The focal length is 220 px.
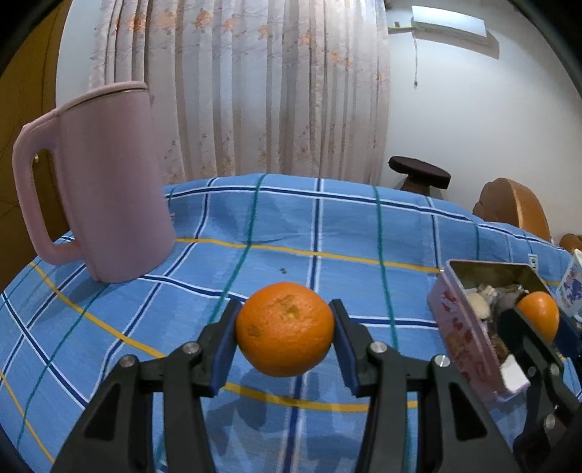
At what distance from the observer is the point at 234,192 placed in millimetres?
287

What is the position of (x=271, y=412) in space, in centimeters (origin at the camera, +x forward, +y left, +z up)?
(11.7, 0.9, -10.7)

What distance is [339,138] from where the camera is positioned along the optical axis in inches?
57.97

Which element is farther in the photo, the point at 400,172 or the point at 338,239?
the point at 400,172

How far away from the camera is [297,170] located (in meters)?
1.264

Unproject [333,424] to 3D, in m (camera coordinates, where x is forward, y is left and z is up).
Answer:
(0.108, -0.031, -0.114)

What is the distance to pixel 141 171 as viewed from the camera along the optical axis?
18.9cm

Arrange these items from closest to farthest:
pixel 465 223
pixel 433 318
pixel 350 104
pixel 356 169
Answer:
pixel 433 318 < pixel 465 223 < pixel 350 104 < pixel 356 169

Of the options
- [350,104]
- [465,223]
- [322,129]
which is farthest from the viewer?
[350,104]

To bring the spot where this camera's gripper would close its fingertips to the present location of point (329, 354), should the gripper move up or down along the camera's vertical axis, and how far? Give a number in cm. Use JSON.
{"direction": "down", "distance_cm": 4.7}

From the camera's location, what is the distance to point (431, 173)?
1.472m

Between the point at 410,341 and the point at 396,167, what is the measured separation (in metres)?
1.876

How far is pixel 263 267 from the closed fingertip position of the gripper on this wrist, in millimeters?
109

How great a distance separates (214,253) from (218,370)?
0.197 meters

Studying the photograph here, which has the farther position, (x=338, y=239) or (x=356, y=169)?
(x=356, y=169)

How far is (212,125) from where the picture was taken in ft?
2.560

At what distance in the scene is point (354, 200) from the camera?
0.264m

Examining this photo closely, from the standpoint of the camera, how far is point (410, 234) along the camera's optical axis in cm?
24.3

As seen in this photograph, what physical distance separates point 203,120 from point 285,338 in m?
0.919

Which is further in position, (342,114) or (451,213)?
(342,114)

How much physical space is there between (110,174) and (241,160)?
3.195ft

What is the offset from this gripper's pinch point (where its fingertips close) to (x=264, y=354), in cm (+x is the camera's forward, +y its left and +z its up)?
(-4.5, 0.8, -0.9)

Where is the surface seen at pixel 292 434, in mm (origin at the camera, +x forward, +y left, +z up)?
(104, -5, -117)

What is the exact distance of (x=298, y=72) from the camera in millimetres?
921

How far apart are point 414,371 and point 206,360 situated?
77mm

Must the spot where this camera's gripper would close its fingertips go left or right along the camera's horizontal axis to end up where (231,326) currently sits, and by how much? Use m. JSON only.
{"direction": "left", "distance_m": 0.024}

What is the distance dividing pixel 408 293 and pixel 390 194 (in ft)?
0.437
